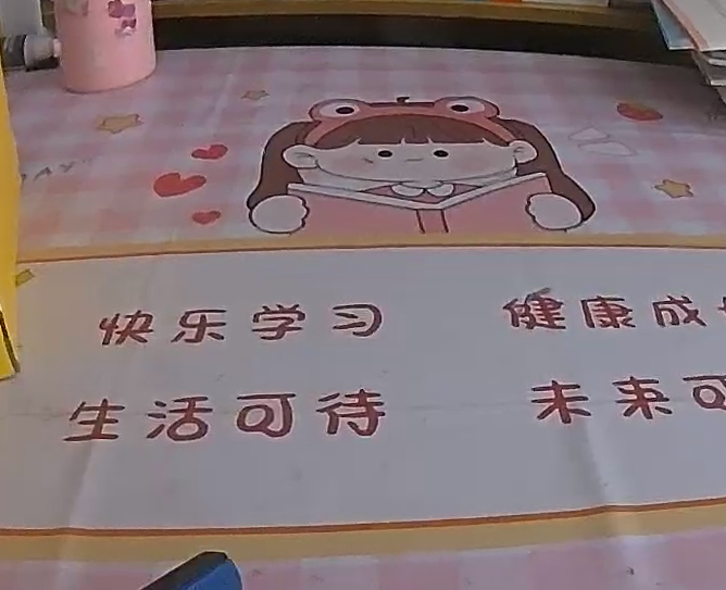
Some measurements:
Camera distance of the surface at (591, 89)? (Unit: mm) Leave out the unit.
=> 657
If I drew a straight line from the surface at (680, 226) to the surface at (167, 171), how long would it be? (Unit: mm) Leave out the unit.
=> 329
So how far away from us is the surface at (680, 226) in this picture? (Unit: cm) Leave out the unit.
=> 46.6
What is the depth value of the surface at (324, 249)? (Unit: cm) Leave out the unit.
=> 44.0
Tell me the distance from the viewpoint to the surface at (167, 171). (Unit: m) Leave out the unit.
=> 0.526
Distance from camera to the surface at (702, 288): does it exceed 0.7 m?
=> No.
